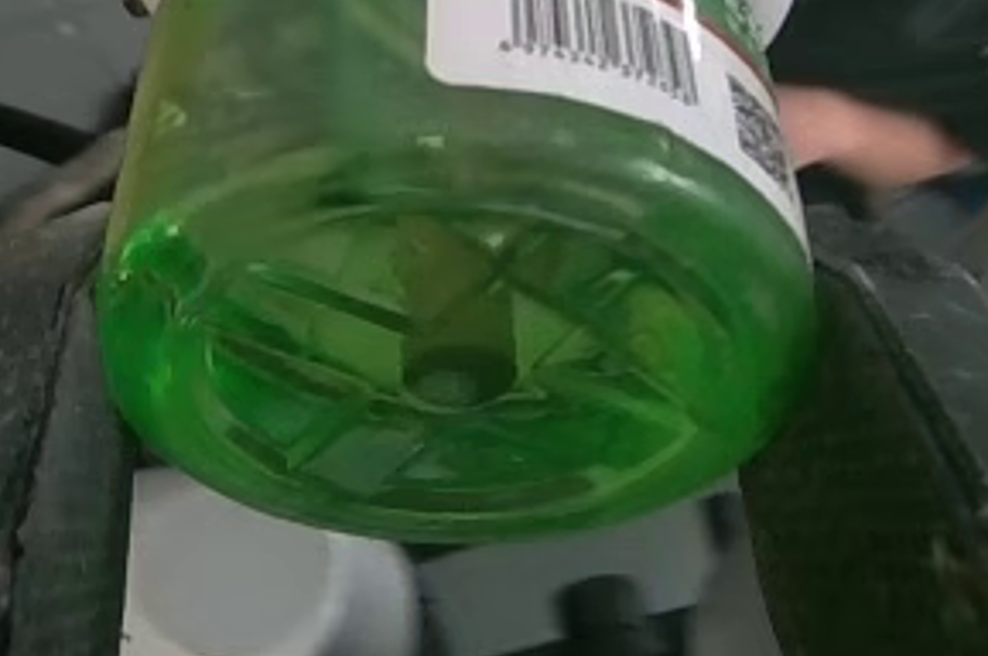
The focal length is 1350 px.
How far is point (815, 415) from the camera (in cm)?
7.7
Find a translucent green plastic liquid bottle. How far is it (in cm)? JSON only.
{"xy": [456, 268], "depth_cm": 7.2}
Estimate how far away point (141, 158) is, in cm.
7.8
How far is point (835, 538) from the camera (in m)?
0.07
